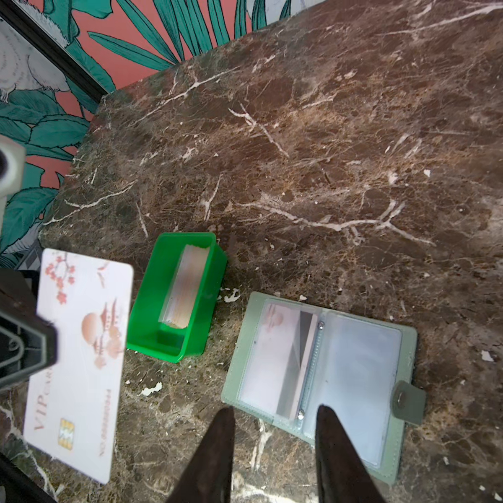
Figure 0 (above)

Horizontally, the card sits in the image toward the left.
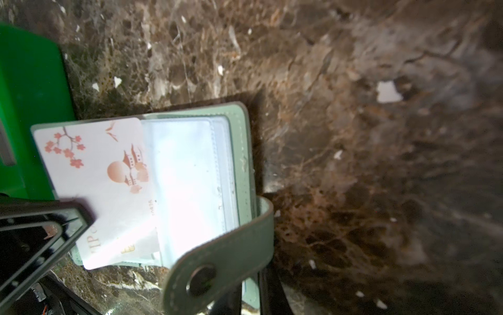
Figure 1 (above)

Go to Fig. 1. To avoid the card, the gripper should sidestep right.
